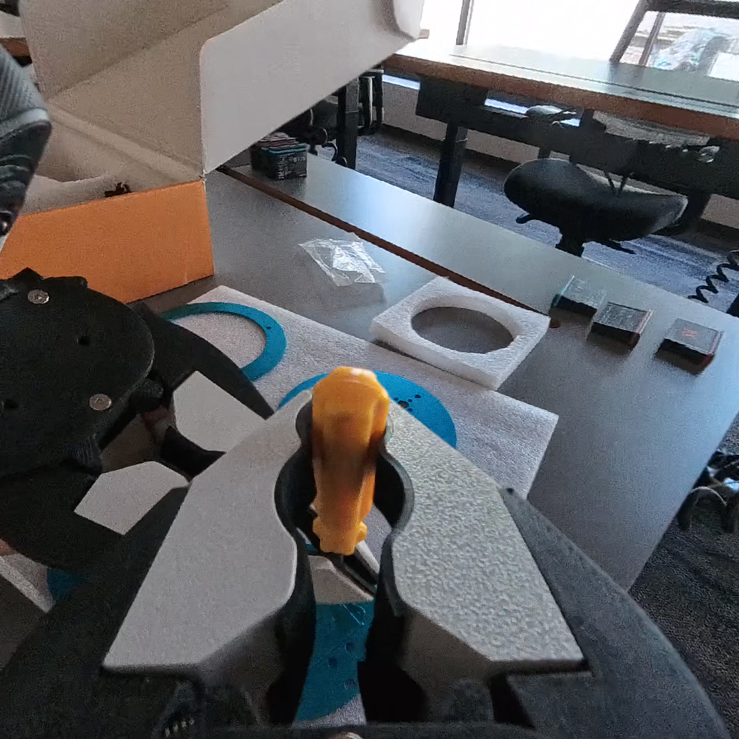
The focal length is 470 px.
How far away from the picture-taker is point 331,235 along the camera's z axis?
0.566 m

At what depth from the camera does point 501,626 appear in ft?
0.211

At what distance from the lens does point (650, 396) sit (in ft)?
1.234

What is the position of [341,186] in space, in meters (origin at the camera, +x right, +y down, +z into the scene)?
(-0.044, -0.249, 0.713)

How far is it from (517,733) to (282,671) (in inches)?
1.53

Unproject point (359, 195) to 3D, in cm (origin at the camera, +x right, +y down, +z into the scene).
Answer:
(-1.9, -22.8, 68.7)

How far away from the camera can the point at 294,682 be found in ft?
0.578

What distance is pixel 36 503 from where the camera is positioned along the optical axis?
126 millimetres

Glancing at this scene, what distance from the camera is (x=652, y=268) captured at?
2.370 meters

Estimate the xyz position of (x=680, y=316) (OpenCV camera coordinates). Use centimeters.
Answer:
(30.4, -4.6, 48.9)

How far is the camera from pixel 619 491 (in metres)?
0.290

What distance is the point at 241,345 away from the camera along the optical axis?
0.372 m

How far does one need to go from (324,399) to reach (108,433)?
0.090m

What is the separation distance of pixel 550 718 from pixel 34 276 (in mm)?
187

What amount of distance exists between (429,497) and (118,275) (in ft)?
1.263

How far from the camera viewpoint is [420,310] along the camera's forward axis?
440mm

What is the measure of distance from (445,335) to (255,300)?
0.172m
